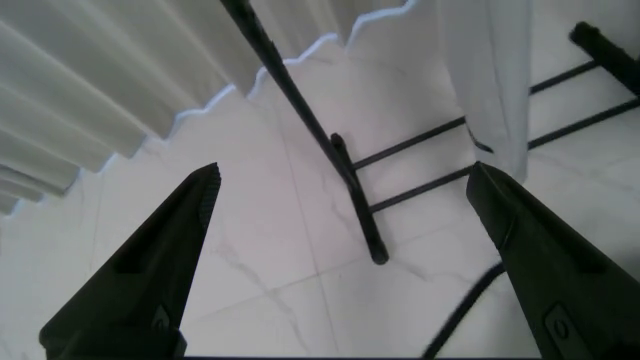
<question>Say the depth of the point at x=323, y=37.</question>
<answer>115.9 cm</answer>
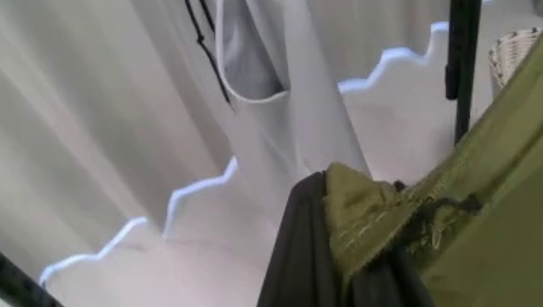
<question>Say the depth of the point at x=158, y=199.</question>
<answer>138.1 cm</answer>
